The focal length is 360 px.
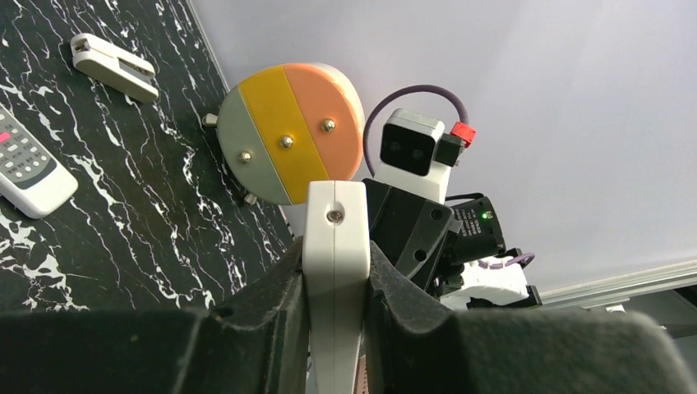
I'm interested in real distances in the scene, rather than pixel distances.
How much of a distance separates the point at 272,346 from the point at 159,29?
0.663 metres

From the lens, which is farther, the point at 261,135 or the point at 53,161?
the point at 261,135

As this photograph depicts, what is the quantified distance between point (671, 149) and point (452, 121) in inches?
16.86

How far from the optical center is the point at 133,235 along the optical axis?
0.406 metres

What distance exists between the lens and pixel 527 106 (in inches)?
27.89

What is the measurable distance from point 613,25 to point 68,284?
893 mm

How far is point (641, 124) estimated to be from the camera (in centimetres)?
68.4

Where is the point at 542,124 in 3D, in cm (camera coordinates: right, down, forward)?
(40.7, -15.5, 71.7)

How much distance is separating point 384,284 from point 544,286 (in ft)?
3.024

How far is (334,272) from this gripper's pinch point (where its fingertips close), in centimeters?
3.9

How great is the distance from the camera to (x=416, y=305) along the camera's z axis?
0.081 m

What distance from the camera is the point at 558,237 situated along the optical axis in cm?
80.6

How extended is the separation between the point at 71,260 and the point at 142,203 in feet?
0.381

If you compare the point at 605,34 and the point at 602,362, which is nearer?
the point at 602,362

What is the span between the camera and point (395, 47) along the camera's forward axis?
2.344 feet

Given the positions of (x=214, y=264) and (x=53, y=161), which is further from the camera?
(x=214, y=264)

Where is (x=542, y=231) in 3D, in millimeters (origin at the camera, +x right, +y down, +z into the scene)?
(457, 72, 807)

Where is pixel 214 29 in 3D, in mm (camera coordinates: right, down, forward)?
(-277, -372, 768)

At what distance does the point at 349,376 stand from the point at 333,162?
0.464m

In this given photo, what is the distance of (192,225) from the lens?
20.04 inches

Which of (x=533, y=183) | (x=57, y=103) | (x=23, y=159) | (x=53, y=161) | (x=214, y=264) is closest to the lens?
(x=23, y=159)

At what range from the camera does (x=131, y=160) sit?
1.431 ft

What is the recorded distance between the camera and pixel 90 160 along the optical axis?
0.381 meters

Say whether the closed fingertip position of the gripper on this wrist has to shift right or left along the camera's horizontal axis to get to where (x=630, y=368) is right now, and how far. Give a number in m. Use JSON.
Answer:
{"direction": "right", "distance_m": 0.028}

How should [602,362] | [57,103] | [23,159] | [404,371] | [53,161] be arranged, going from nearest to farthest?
[602,362], [404,371], [23,159], [53,161], [57,103]

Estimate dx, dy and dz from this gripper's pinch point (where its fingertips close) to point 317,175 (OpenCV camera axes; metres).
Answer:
(-0.039, -0.060, 0.454)

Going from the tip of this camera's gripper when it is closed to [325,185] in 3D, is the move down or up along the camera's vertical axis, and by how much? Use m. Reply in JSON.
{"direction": "up", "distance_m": 0.023}
